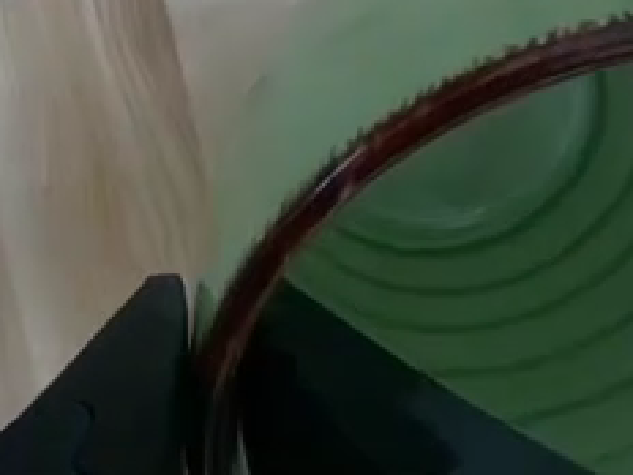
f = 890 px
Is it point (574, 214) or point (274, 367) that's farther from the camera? Point (574, 214).
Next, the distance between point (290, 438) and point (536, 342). 7.5 cm.
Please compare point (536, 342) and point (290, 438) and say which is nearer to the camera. Point (290, 438).
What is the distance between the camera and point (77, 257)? 17.5 cm.
